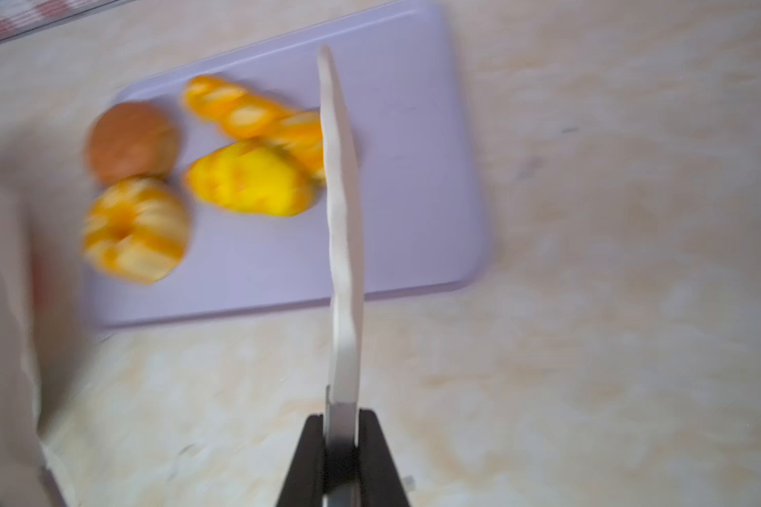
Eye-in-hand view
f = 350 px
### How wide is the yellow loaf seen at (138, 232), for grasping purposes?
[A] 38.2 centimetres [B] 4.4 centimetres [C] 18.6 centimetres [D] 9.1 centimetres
[D] 9.1 centimetres

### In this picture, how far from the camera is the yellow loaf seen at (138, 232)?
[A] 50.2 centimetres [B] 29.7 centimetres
[B] 29.7 centimetres

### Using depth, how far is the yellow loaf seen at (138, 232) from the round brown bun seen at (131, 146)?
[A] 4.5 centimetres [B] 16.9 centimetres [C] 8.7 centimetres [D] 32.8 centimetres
[C] 8.7 centimetres

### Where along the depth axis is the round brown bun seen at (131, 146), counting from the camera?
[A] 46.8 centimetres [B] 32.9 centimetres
[B] 32.9 centimetres

